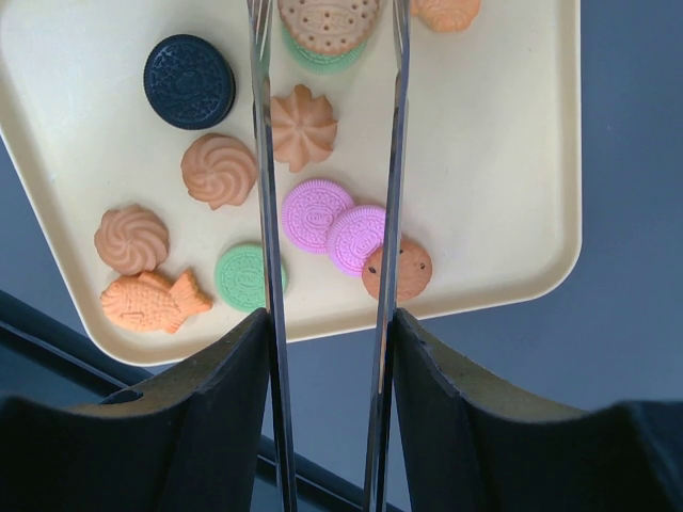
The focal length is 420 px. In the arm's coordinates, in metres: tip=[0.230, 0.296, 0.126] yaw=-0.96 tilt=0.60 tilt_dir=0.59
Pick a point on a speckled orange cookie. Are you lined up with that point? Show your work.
Speckled orange cookie: pixel (328, 27)
Going straight down, the gripper lands at: (330, 249)
Gap right in the picture: about -0.002 m
Gap up in the picture: about 0.112 m
Picture right, in the arm's axes = (cos(yaw), sin(yaw)) = (cos(-0.96), sin(-0.96)) = (0.574, -0.819)
Picture up, in the arm's axes = (-sin(yaw), cos(yaw)) = (0.819, 0.574)
Move = gap right * picture right + gap up * picture up = -0.002 * (0.574, -0.819) + 0.112 * (0.819, 0.574) = (0.091, 0.066) m
New position = tip + move = (0.230, 0.296) + (0.091, 0.066) = (0.321, 0.362) m
Distance to move = sqrt(0.091^2 + 0.066^2) = 0.112 m
Lined up (within 0.02 m)? 0.112 >= 0.02, so no
